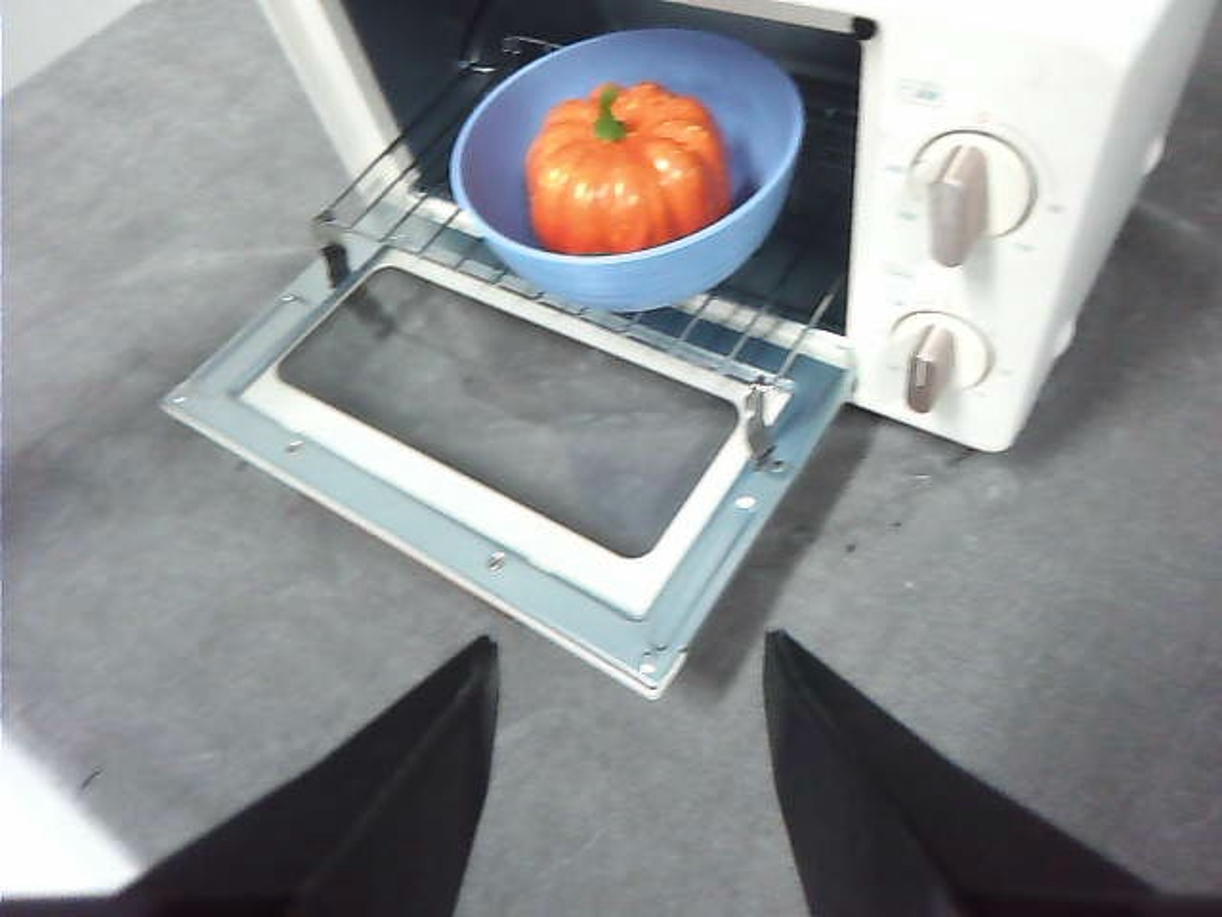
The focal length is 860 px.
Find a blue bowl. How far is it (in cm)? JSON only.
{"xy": [753, 100], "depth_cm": 33.6}
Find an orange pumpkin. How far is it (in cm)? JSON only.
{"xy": [625, 163], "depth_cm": 31.7}
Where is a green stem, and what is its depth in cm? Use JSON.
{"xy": [608, 128], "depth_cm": 32.0}
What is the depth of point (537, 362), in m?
0.459
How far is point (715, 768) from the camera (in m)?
0.325
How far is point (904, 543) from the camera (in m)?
0.363
